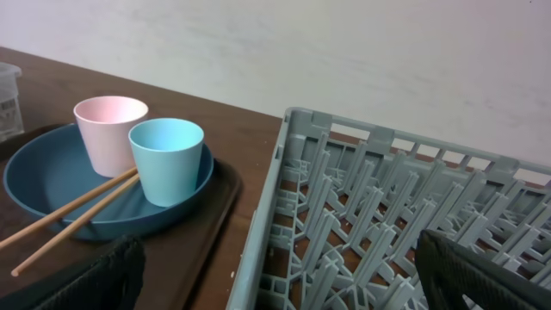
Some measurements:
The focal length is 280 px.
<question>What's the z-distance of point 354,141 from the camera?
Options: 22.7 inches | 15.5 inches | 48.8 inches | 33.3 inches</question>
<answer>22.7 inches</answer>
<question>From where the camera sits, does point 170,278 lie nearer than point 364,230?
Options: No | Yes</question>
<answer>Yes</answer>
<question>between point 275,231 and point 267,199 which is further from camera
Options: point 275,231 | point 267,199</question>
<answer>point 275,231</answer>
